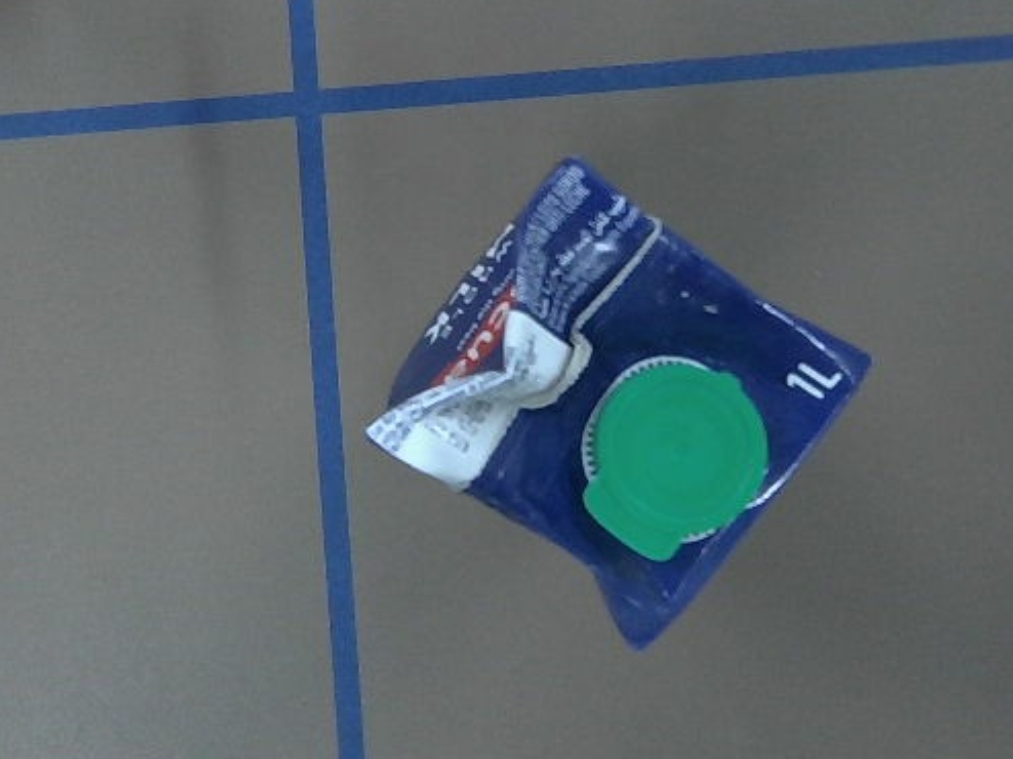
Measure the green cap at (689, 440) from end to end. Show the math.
True size ≈ 3.5 cm
Edge pixels: (585, 505), (751, 403)
Size in pixels = √((751 - 585)² + (505 - 403)²) = 195 px
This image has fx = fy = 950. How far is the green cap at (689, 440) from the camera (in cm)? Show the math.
Depth = focal length · true size / size in pixels = 950 · 3.5 / 195 = 17.1 cm
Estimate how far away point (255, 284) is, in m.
0.373
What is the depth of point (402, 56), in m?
0.375
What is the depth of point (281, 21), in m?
0.376
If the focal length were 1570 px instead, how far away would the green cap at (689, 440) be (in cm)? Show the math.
Depth = focal length · true size / size in pixels = 1570 · 3.5 / 195 = 28.2 cm
